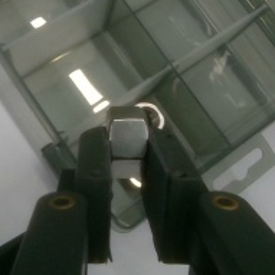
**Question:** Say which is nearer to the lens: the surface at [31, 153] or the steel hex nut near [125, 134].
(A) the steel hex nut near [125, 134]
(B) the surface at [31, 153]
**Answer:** (A) the steel hex nut near [125, 134]

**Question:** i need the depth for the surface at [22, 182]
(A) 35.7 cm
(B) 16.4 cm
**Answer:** (B) 16.4 cm

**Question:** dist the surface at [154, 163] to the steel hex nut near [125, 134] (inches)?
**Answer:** 0.5 in

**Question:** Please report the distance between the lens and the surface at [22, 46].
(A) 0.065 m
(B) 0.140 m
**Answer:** (B) 0.140 m

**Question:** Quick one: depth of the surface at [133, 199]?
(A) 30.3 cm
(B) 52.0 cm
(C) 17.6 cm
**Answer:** (C) 17.6 cm

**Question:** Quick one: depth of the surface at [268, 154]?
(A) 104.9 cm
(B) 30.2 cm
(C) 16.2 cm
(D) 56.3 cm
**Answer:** (C) 16.2 cm

